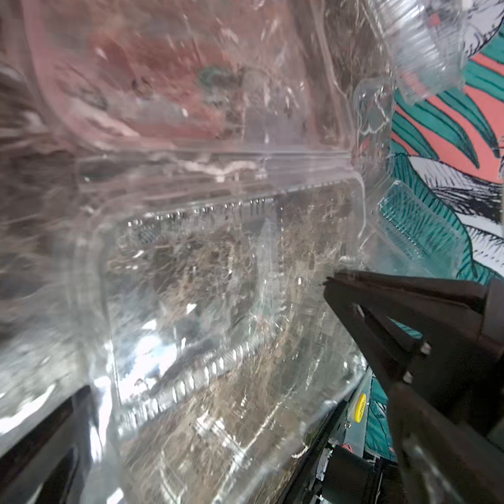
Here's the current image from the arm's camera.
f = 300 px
Up or down, in the image from the gripper's camera, to point the fingers at the container at (158, 63)? -> Up.
From the tips of the fingers, how far forward along the approach axis is the container at (158, 63)? Measure in millimeters. -> About 94 millimetres.
Tell me the sideways offset of the container at (158, 63) relative to the end effector. Measure in millimeters. -> Left: 38 millimetres.
